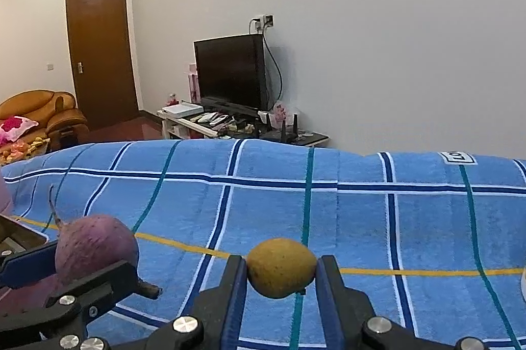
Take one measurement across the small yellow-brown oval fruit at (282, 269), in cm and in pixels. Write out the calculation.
True span: about 2.4 cm
Opposite edges: (271, 239), (291, 293)
Apparent span = sqrt((291 - 271)^2 + (293 - 239)^2) = 58 px
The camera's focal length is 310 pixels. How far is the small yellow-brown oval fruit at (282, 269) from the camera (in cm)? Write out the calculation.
Depth = focal length * true span / apparent span = 310 * 2.4 / 58 = 12.8 cm
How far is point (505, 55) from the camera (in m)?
0.798
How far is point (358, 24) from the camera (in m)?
1.223
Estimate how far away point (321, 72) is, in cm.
148.4
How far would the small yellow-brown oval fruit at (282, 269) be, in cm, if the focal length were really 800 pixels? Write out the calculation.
Depth = focal length * true span / apparent span = 800 * 2.4 / 58 = 33.1 cm
